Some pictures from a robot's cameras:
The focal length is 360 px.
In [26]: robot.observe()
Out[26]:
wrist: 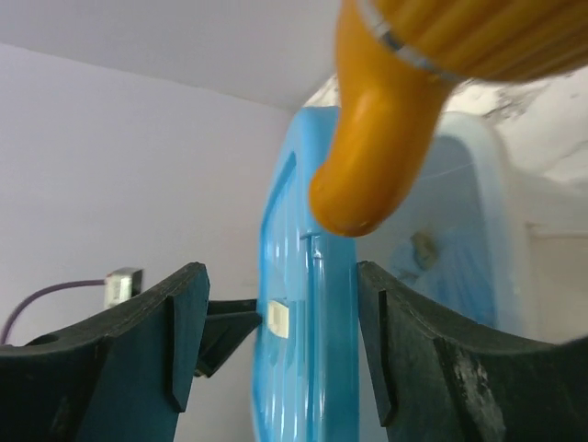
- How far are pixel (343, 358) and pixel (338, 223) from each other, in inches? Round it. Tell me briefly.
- About 3 inches apart.
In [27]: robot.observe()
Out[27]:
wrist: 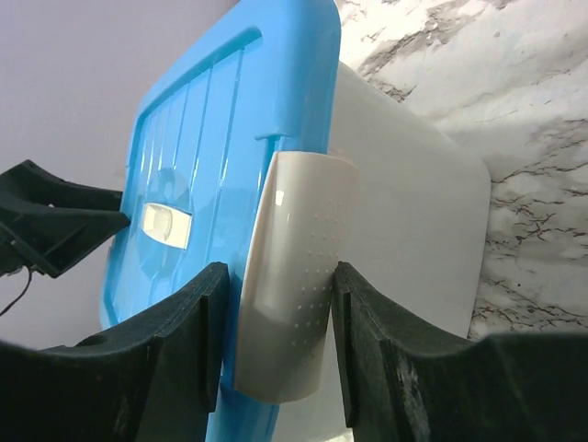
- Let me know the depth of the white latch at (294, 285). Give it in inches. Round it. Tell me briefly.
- I'd say 5 inches.
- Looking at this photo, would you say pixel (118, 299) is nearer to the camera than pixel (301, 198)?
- Nope.
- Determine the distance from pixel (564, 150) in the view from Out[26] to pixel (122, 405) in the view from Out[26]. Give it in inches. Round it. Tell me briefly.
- It comes to 15 inches.
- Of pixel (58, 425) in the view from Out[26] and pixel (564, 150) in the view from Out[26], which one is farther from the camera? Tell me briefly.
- It would be pixel (564, 150) in the view from Out[26].
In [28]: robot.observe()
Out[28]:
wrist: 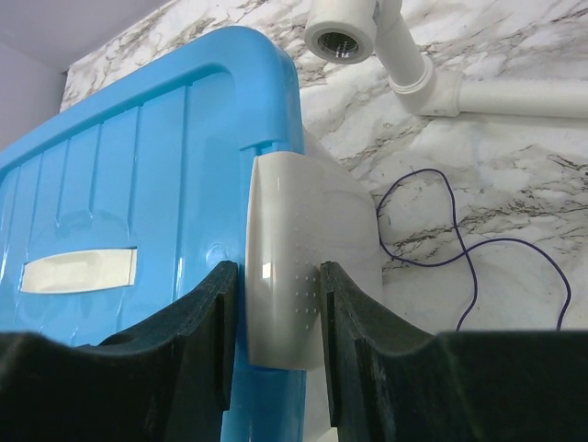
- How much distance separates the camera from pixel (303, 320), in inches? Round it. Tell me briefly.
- It's about 5 inches away.
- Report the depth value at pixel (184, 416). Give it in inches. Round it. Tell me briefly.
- It's 3 inches away.
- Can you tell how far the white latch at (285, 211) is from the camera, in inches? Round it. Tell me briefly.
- The white latch at (285, 211) sits about 5 inches away.
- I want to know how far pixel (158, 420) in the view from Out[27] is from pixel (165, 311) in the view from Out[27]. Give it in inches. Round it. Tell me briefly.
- It comes to 1 inch.
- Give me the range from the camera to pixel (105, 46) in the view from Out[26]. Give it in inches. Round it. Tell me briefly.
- The depth is 27 inches.
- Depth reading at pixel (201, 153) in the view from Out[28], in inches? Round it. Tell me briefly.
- It's about 7 inches away.
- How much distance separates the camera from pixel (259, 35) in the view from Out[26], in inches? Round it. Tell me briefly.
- Roughly 26 inches from the viewpoint.
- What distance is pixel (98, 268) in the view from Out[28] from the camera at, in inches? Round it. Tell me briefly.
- Somewhere near 8 inches.
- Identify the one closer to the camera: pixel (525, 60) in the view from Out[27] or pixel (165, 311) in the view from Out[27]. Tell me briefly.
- Going with pixel (165, 311) in the view from Out[27].
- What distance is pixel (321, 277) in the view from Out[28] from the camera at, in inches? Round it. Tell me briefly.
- 5 inches from the camera.
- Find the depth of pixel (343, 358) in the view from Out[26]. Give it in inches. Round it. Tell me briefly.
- It's roughly 5 inches from the lens.
